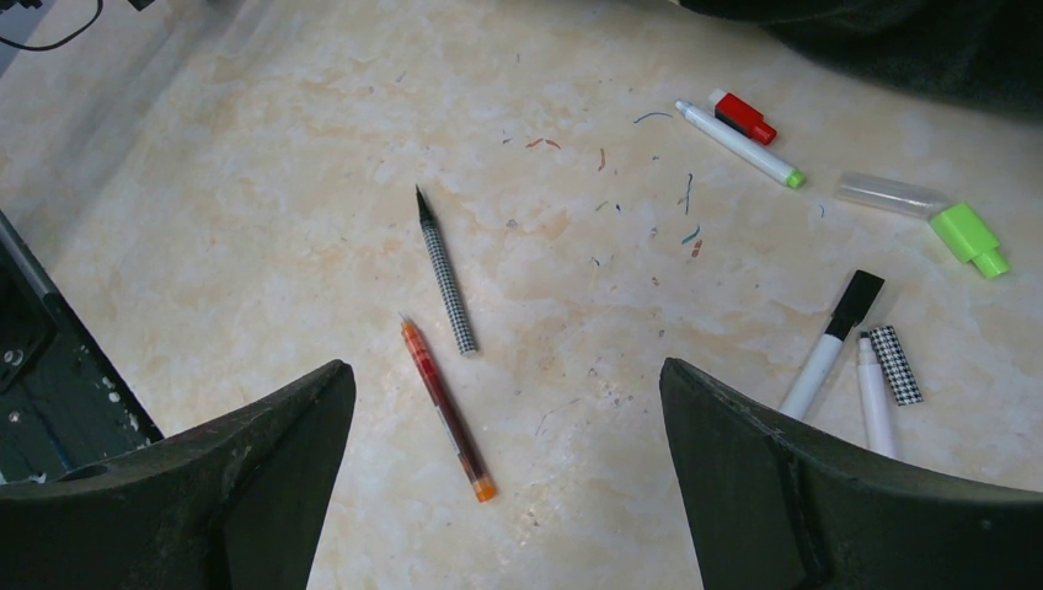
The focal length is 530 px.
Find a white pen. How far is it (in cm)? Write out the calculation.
Pixel: (715, 128)
Edge pixels: (675, 105), (801, 184)
Span in pixels = √((801 - 675)² + (184 - 105)²) = 149 px
Physical span ≈ 8.2 cm
Depth = focal length × physical span / span in pixels = 530 × 8.2 / 149 = 29.2 cm
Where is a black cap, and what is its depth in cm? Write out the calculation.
Pixel: (867, 283)
Edge pixels: (836, 337), (871, 274)
Span in pixels = √((871 - 836)² + (337 - 274)²) = 72 px
Physical span ≈ 3.3 cm
Depth = focal length × physical span / span in pixels = 530 × 3.3 / 72 = 24.3 cm
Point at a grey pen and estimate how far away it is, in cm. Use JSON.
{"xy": [432, 236], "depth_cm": 33.3}
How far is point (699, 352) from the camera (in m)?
0.269
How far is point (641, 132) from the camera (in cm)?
31.0
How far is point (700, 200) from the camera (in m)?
0.289
